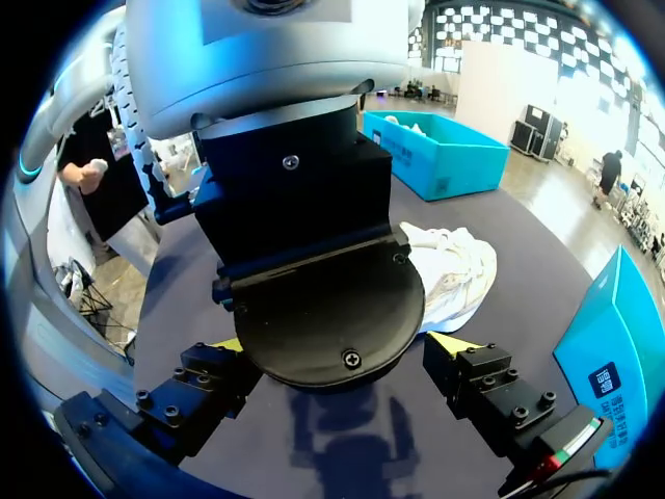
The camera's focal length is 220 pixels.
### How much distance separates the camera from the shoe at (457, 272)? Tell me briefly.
Roughly 7.7 in.

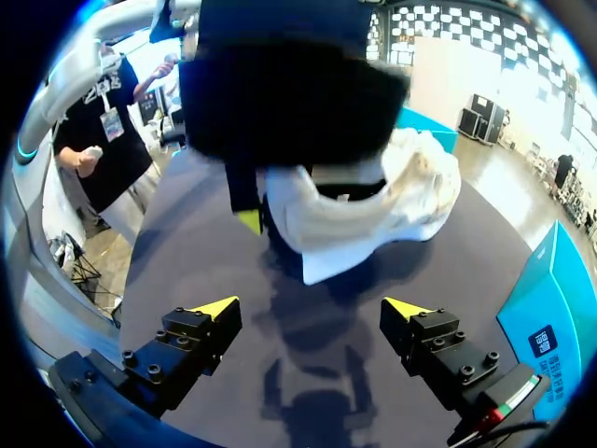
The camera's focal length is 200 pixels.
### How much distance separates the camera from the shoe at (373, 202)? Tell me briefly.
Roughly 5.5 in.

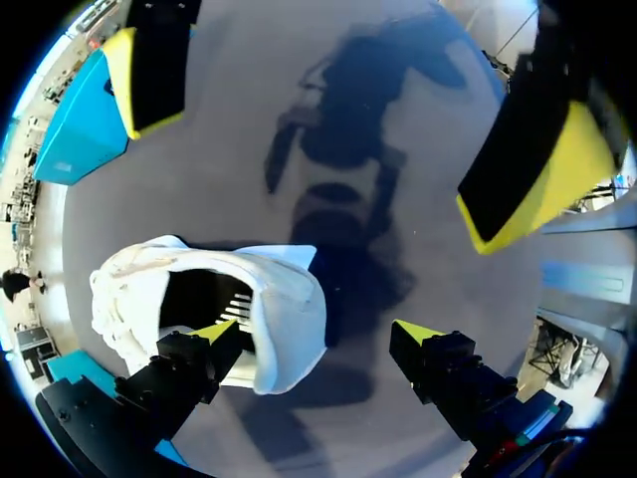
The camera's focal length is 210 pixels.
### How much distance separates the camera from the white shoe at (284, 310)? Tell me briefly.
Roughly 3.4 in.

